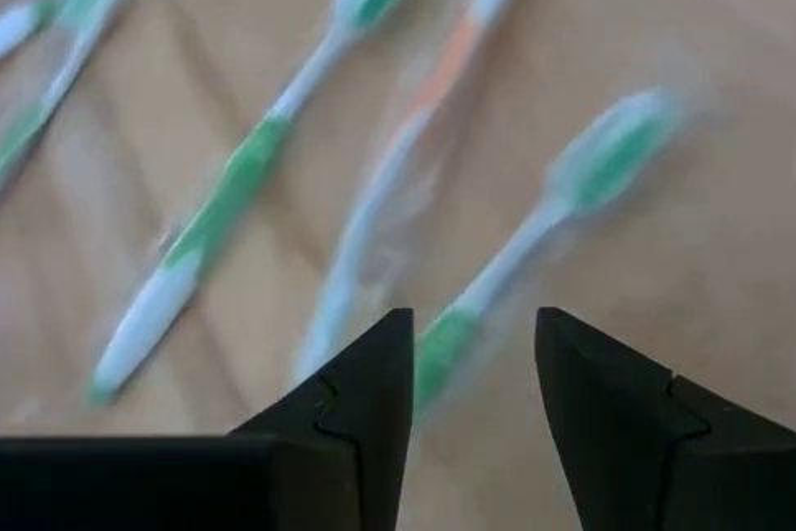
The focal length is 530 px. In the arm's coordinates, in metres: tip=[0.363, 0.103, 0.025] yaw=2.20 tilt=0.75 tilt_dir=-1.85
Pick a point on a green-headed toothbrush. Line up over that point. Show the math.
Green-headed toothbrush: at (602, 162)
Where the gripper would land: (517, 331)
Error right in the image ≈ 0.023 m
Error up in the image ≈ 0.040 m
Image right, in the arm's axes = (cos(yaw), sin(yaw)) = (cos(2.20), sin(2.20)) = (-0.589, 0.808)
Image up, in the arm's axes = (-sin(yaw), cos(yaw)) = (-0.808, -0.589)
Move = error right × image right + error up × image up = 0.023 × (-0.589, 0.808) + 0.040 × (-0.808, -0.589) = (-0.046, -0.005) m
New position = tip + move = (0.363, 0.103) + (-0.046, -0.005) = (0.317, 0.098) m
Distance to move = √((-0.046)² + (-0.005)²) = 0.046 m
Lined up before the move (within 0.02 m)? 0.046 ≥ 0.02, so no
